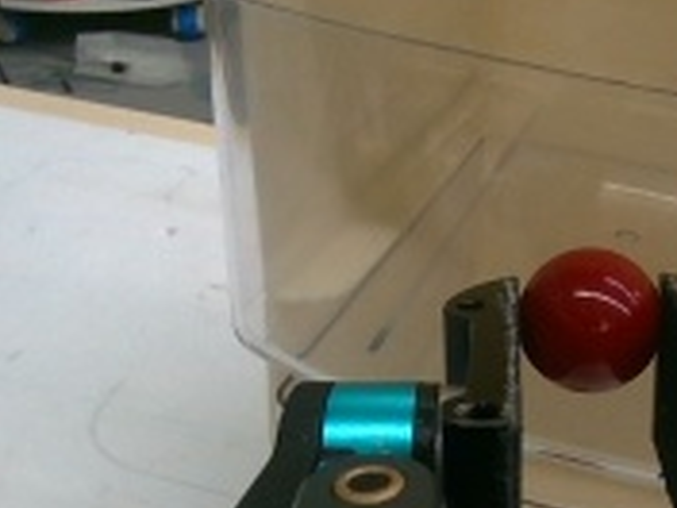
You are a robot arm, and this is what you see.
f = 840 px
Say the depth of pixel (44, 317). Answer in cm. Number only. 34.1
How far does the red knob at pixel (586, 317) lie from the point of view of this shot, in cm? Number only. 10.9
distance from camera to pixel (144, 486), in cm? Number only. 26.0
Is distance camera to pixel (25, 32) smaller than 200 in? yes
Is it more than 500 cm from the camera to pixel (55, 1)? no
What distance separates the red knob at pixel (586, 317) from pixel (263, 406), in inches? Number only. 7.7
